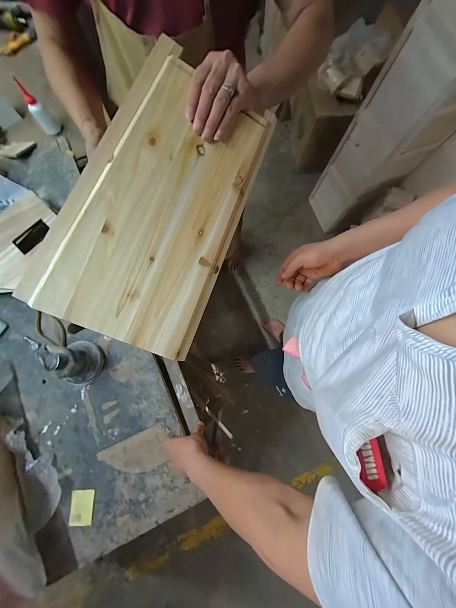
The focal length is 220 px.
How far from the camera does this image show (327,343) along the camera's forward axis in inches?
12.25

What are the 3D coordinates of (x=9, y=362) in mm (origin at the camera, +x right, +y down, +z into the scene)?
(-612, 165, 629)

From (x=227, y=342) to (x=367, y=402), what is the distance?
126.6 cm

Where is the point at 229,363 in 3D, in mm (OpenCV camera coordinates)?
(11, 371, 1388)

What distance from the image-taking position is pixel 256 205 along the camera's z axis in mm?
1667

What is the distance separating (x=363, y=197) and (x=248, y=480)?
138.2 cm

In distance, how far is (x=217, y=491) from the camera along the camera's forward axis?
0.38 metres

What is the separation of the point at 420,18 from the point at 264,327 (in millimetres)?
1306

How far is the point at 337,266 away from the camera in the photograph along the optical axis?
470 millimetres

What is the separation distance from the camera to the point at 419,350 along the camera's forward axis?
0.16 metres

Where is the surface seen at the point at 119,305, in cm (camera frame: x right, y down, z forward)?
(-16.7, 0.3, 34.7)

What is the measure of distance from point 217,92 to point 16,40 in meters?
1.54

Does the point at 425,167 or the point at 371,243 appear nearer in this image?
the point at 371,243

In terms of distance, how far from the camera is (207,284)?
38.8 centimetres

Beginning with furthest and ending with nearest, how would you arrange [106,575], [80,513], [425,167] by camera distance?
1. [106,575]
2. [425,167]
3. [80,513]

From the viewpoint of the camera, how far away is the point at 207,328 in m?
1.42

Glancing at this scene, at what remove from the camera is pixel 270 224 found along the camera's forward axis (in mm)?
1682

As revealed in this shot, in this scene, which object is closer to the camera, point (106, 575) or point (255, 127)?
point (255, 127)

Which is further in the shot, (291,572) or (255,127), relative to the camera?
(255,127)

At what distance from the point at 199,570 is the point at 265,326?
1358mm

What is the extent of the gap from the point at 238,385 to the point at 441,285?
1.32 metres

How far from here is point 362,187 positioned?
3.710 feet

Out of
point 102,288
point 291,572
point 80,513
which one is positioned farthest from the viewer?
point 80,513
